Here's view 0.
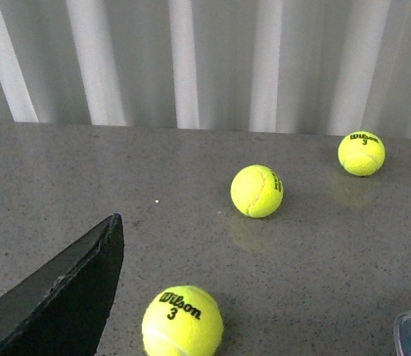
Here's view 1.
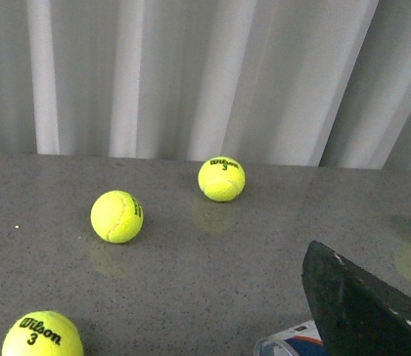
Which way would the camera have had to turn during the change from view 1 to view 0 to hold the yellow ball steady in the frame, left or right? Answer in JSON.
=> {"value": "right"}
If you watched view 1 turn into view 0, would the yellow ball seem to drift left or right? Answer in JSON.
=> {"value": "right"}
